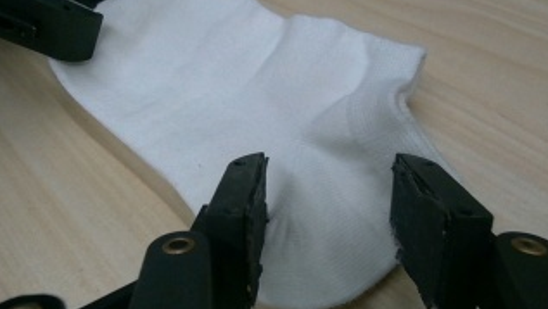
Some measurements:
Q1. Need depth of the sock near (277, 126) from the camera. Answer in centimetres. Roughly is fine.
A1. 12 centimetres

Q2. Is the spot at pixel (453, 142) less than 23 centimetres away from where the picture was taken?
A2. yes

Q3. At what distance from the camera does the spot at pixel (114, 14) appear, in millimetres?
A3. 166 millimetres

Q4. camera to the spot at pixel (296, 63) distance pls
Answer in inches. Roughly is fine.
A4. 5 inches

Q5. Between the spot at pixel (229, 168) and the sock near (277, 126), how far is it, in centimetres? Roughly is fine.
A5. 4 centimetres

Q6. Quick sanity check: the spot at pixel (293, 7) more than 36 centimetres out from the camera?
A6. no

